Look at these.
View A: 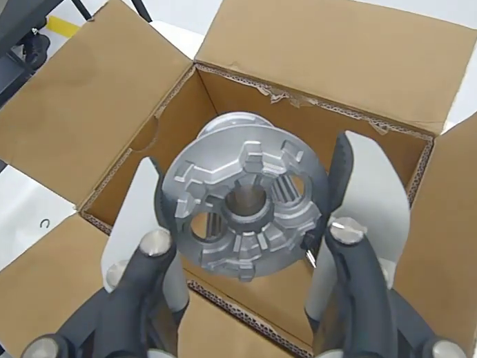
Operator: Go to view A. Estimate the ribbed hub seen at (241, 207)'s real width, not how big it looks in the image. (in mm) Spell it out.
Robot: Forty-eight millimetres.
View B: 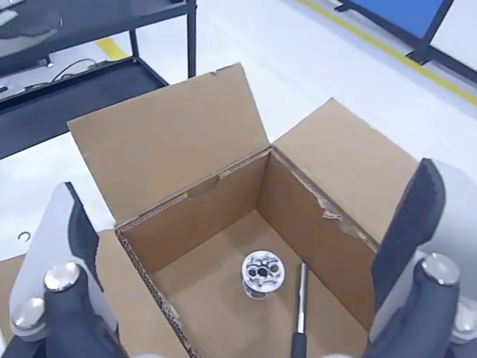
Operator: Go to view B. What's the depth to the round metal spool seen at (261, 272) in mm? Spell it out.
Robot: Four hundred forty-two millimetres.
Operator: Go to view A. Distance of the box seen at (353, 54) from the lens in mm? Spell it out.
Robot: Three hundred fifty-six millimetres.
